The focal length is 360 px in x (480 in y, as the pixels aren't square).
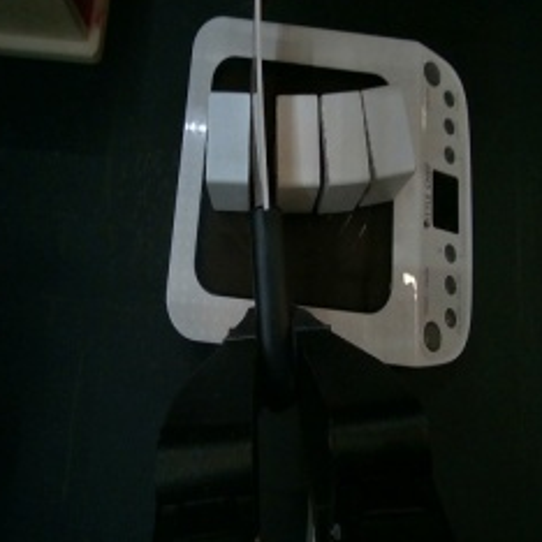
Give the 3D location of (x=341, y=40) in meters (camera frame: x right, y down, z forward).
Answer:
(0.048, -0.117, 0.244)

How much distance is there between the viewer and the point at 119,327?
0.752 feet

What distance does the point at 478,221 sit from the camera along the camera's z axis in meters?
0.26

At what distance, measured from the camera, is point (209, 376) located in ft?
0.30

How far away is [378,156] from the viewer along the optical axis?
0.628ft

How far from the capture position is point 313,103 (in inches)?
7.56

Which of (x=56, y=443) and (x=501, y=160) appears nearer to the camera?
(x=56, y=443)

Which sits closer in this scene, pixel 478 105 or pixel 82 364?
pixel 82 364

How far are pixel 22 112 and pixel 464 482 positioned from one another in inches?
13.80

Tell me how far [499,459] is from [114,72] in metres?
0.33

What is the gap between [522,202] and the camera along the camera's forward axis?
26.1cm

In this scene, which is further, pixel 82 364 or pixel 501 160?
pixel 501 160

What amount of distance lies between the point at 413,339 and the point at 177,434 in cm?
18.4

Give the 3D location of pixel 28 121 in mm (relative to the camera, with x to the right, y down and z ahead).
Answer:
(-169, -78, 243)

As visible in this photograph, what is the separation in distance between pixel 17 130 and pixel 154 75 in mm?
98

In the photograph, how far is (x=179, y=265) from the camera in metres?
0.21

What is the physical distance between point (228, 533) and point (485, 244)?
0.821 ft

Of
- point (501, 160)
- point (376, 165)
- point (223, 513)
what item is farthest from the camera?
point (501, 160)

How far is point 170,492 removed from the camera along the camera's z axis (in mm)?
71

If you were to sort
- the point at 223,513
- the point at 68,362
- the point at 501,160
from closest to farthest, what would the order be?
the point at 223,513 < the point at 68,362 < the point at 501,160

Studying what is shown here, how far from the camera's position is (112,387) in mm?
224

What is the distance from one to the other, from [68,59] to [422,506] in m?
0.29

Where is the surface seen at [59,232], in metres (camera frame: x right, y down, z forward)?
(-0.141, -0.019, 0.235)
